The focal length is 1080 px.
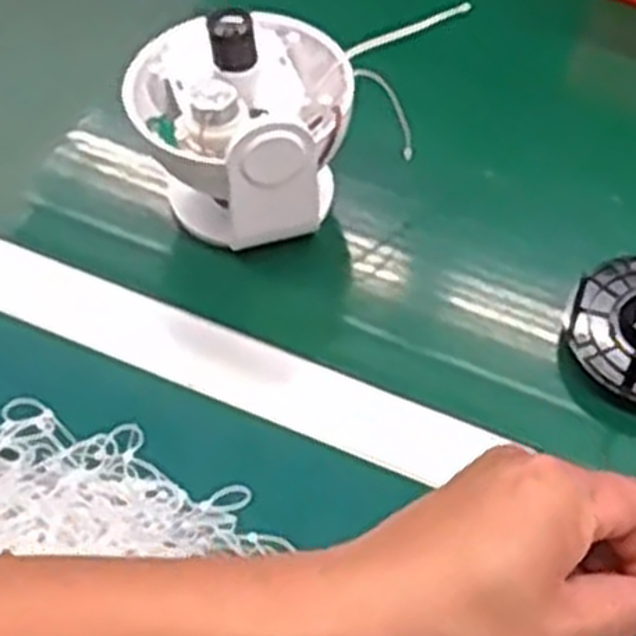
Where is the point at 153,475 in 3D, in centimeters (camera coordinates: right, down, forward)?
(-7.7, 7.5, 52.4)

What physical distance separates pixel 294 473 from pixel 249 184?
15.1 centimetres

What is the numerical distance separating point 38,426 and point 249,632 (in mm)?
252

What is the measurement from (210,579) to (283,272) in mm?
303

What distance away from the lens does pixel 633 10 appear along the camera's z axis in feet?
2.558

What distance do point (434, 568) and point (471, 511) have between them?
23mm

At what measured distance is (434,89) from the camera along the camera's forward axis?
2.790 feet

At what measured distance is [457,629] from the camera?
0.329m

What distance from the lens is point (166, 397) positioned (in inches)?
22.56

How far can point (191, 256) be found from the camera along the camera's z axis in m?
0.644

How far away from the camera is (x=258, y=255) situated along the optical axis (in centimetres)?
62.6

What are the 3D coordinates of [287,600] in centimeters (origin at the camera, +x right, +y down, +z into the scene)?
(-1.0, 8.8, 33.4)

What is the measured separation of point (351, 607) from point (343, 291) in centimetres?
31.2

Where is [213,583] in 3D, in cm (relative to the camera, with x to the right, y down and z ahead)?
(-3.3, 8.4, 34.1)

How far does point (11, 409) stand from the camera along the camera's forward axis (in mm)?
552

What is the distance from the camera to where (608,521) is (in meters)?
0.350

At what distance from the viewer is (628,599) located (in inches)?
14.19
